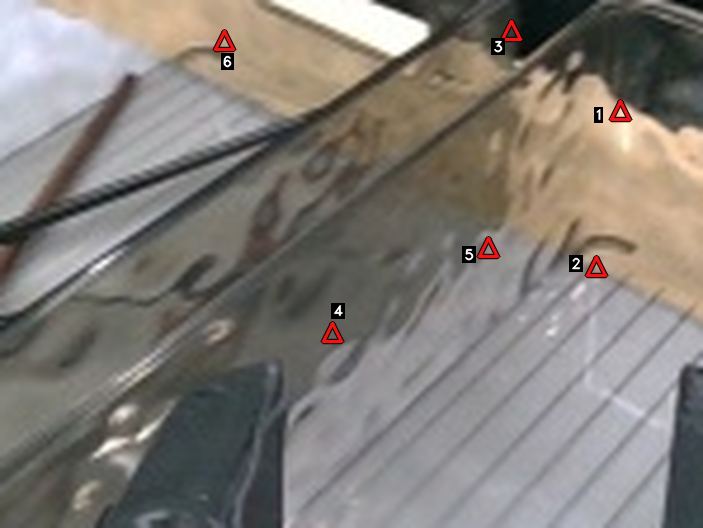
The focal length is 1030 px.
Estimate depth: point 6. Approximately 0.376 m.
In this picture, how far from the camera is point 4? 0.219 m from the camera.
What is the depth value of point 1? Looks like 0.262 m.
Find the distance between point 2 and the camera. I'd say 0.287 m.
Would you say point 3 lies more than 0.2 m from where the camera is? yes
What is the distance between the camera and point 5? 0.256 m or so.
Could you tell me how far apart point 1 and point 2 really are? Just about 0.046 m.
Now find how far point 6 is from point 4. Somewhere around 0.188 m.
